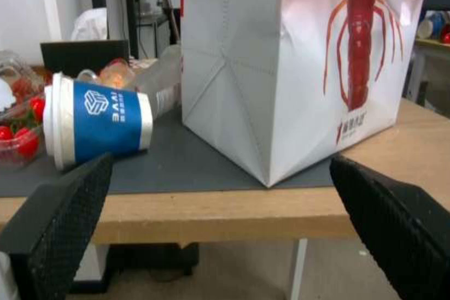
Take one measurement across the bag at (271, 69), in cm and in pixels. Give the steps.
Real span ≈ 30.3 cm
Edge pixels: (182, 69), (407, 69)
Span in pixels = 407 − 182 = 225 px
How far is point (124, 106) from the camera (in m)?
0.312
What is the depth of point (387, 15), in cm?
29.5
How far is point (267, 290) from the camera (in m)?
1.094
